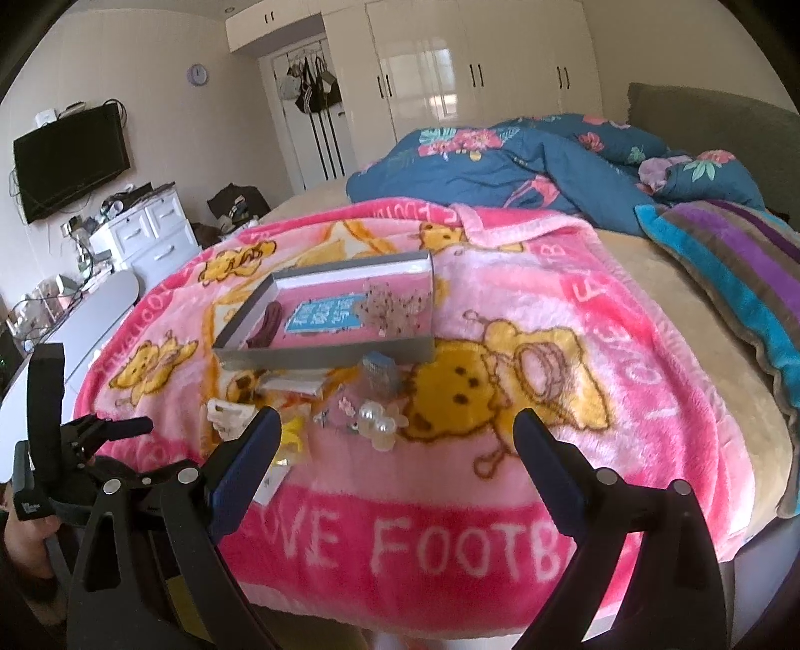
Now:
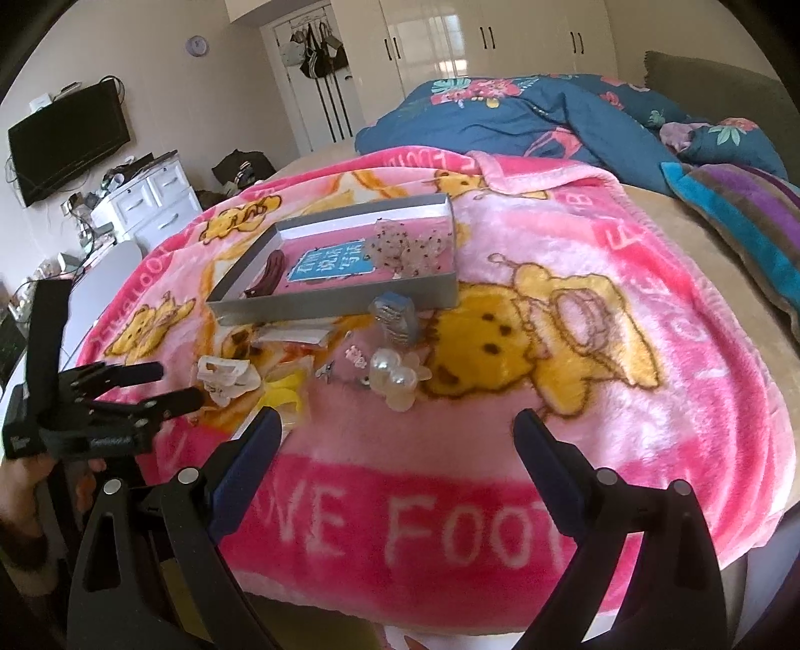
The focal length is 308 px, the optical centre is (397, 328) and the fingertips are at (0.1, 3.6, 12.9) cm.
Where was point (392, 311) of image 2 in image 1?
[377, 368]
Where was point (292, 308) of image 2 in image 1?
[290, 359]
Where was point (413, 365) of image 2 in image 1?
[394, 414]
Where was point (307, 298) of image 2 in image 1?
[303, 352]
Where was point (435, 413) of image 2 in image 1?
[412, 453]
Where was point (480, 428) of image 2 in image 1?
[449, 465]
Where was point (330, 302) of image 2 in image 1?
[324, 356]
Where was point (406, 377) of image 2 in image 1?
[388, 425]
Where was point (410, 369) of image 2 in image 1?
[391, 418]
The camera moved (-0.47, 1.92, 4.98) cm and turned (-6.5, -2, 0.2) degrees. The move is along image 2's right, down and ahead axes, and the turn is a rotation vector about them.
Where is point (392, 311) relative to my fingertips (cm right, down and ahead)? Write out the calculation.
In image 1: (377, 368)
Lens distortion: small
With the camera's turn undone = (377, 368) rotated by (6.5, 2, -0.2) degrees = (388, 333)
Shift in y = 333 - 311 = 22 px
Pixels from centre = 333 - 328 = 5 px
Depth = (focal length · move down - pixels from centre · move ahead) / shift = (308 · 1.92 - 5 · 4.98) / 22 = (591.36 - 24.9) / 22 = 566.46 / 22 = 25.7 cm
Right of the camera = (x - centre x) · depth / focal length = (392 - 397) · 25.7 / 308 = -0.4 cm
Down from the camera = (y - centre y) · depth / focal length = (311 - 328) · 25.7 / 308 = -1.4 cm
Offset = (right, down, depth) - fingertips = (-0.4, -1.4, 25.7) - (0.1, 3.6, 12.9) = (-0.5, -5.0, 12.8) cm
Between the fingers? no
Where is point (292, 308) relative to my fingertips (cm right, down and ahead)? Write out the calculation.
In image 1: (290, 359)
Lens distortion: too large to triangulate
Depth by eye ≈ 31.8 cm
Right of the camera ≈ -11.3 cm
Down from the camera ≈ -2.2 cm
Offset = (right, down, depth) - fingertips = (-11.3, -2.2, 31.8) - (0.1, 3.6, 12.9) = (-11.4, -5.8, 18.9) cm
Between the fingers? no
